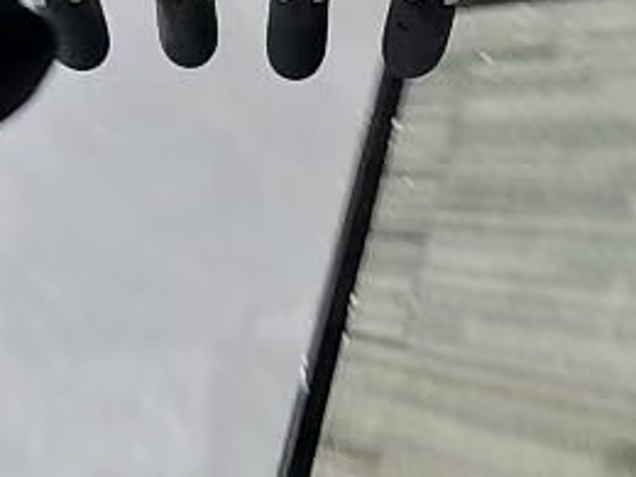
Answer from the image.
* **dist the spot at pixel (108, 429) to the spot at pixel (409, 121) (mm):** 478
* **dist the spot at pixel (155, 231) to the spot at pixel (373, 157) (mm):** 287
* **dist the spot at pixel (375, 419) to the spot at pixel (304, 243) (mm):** 201
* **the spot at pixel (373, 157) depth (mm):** 803
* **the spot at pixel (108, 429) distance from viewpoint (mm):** 583
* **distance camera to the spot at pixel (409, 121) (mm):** 870
